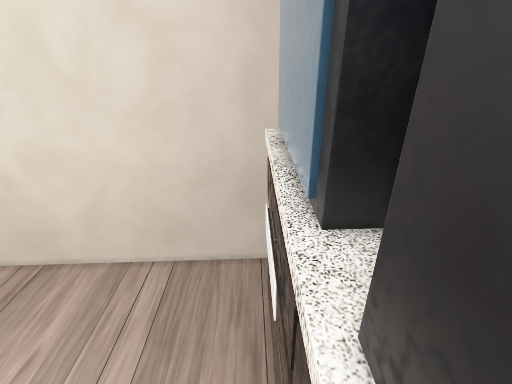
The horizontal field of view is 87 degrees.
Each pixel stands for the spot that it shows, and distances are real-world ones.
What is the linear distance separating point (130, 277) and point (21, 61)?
3.997ft

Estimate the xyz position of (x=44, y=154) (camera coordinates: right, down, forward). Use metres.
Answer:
(-1.110, -0.197, 1.406)

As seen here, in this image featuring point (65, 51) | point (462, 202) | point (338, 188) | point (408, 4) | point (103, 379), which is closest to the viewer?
point (462, 202)

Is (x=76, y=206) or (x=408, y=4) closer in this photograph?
(x=408, y=4)

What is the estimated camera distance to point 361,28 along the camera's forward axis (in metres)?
0.333

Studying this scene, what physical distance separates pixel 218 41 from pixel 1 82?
1030 mm

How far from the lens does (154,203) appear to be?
5.096 feet

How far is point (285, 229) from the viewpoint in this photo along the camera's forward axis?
502mm

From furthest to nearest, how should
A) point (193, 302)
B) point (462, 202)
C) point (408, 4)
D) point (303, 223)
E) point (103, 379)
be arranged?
1. point (193, 302)
2. point (103, 379)
3. point (303, 223)
4. point (408, 4)
5. point (462, 202)

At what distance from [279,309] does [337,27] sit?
67.3cm

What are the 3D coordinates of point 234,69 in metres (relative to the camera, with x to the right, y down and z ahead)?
(-0.100, -0.567, 1.242)

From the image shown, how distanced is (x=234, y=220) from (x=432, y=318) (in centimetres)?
147.5

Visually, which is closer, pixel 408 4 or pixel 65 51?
pixel 408 4

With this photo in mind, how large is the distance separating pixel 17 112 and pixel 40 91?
0.571ft

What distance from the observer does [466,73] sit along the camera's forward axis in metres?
0.135

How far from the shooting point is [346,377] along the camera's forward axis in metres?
0.256

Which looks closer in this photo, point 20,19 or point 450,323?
point 450,323

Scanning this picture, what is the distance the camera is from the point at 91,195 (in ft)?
4.990

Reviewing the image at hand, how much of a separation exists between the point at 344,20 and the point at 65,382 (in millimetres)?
1545

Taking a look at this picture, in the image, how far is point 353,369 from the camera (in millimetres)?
262

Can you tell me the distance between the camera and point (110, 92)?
1275 millimetres

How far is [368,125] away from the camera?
388 mm

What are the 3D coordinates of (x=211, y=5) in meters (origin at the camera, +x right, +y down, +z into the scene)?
(-0.187, -0.785, 1.129)
